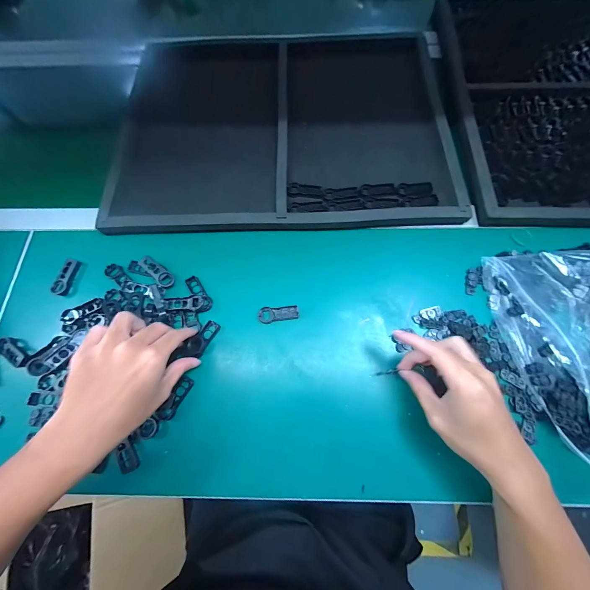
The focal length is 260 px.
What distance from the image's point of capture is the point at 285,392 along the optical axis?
1.080 ft

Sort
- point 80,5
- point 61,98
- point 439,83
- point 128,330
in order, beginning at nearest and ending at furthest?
point 128,330 < point 439,83 < point 80,5 < point 61,98

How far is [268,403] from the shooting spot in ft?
1.074

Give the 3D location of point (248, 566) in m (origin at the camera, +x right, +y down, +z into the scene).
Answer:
(-0.055, 0.317, 0.301)

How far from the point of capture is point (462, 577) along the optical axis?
2.212 ft

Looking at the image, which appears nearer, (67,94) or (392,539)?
(392,539)

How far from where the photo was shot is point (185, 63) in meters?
0.454

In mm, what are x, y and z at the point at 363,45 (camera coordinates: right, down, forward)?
(136, -498, 515)

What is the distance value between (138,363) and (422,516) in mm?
1091

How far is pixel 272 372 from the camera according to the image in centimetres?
33.6

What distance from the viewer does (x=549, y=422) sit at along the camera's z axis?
0.296 meters

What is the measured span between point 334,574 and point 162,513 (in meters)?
0.518

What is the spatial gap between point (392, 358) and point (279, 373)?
0.487 feet

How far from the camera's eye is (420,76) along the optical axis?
0.464 meters

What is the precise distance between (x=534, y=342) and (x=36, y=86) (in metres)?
1.642

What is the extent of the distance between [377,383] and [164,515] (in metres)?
0.651

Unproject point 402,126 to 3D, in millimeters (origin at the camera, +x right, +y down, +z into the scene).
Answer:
(184, -286, 439)

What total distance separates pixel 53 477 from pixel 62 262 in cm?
29.8

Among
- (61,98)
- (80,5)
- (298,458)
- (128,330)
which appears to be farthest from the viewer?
(61,98)

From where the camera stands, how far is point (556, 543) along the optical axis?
22.1cm

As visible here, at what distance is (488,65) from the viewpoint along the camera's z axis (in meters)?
0.480

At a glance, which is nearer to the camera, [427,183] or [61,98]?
[427,183]

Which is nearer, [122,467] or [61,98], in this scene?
[122,467]
